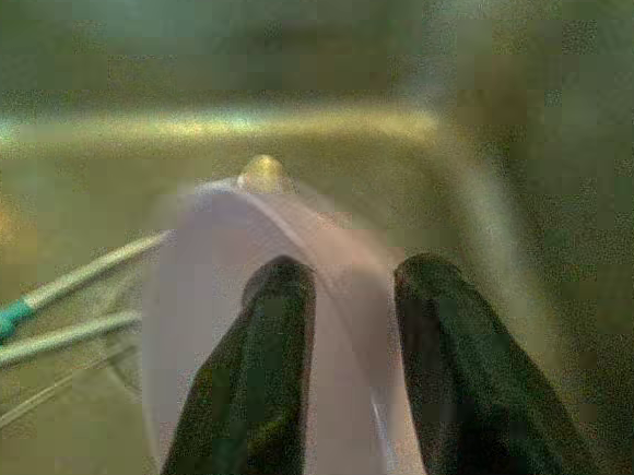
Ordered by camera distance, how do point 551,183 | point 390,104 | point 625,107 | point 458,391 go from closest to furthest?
1. point 458,391
2. point 625,107
3. point 551,183
4. point 390,104

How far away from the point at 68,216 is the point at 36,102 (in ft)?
0.240

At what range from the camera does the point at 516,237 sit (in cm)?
24.0

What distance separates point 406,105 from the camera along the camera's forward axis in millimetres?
281

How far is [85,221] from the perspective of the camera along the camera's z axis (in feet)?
0.874

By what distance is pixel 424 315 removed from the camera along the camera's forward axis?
7.5 cm

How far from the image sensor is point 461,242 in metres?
0.263

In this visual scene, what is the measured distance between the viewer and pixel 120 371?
228 mm

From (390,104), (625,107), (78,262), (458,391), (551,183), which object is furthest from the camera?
(390,104)

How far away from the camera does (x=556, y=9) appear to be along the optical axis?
20.1 centimetres

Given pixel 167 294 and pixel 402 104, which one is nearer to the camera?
pixel 167 294

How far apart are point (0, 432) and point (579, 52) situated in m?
0.324

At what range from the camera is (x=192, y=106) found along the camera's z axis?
0.282m

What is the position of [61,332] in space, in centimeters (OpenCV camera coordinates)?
(-13.4, 5.0, 22.9)

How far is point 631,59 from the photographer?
6.80 inches

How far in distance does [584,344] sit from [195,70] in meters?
0.251

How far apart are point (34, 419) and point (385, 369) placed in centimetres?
20.7

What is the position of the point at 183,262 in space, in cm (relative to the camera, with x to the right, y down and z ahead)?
(-5.1, 1.0, 16.5)

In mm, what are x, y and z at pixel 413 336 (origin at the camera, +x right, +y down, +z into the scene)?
(18, 19, 81)

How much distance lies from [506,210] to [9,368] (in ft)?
0.920

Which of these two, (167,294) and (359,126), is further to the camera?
(359,126)

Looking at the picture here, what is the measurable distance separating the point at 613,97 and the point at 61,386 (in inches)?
11.40

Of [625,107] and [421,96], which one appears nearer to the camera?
[625,107]
